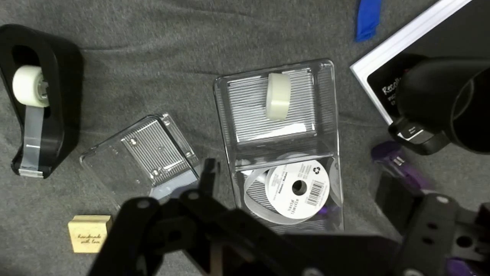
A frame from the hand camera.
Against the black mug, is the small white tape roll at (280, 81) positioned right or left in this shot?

left

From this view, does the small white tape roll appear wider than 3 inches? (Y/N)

N

